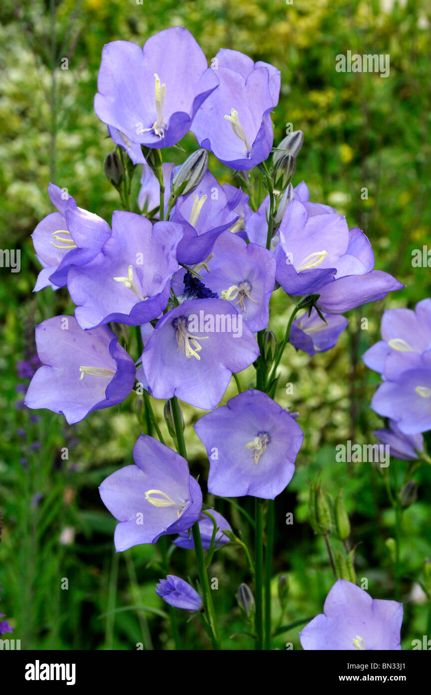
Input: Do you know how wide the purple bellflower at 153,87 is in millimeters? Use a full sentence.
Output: The physical width of the purple bellflower at 153,87 comes out to 50 millimetres.
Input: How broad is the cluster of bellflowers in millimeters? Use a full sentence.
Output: Width-wise, the cluster of bellflowers comes in at 155 millimetres.
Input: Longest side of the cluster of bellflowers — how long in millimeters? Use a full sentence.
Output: The actual length of the cluster of bellflowers is close to 263 millimetres.
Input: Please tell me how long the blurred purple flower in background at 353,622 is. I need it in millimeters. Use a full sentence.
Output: The longest side of the blurred purple flower in background at 353,622 is approximately 44 millimetres.
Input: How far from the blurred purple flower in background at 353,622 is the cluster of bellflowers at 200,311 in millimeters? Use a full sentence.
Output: The 3D distance between the cluster of bellflowers at 200,311 and the blurred purple flower in background at 353,622 comes to 148 millimetres.
